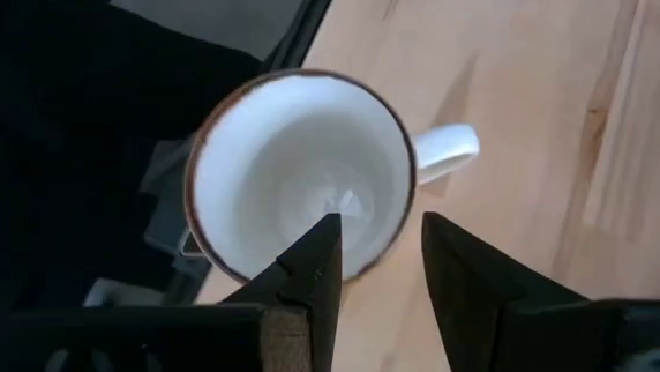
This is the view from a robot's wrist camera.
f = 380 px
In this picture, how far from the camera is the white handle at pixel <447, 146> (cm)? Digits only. 16.3
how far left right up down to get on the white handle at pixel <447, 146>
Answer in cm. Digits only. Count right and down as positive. [3.2, -0.6]
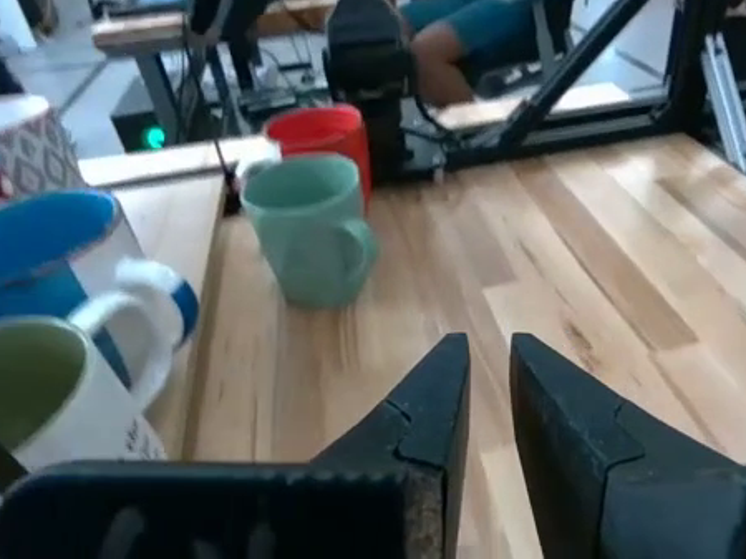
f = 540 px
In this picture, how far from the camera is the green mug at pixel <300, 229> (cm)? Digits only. 37.6
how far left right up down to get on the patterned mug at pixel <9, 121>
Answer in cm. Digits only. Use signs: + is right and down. [-32.9, -2.2]
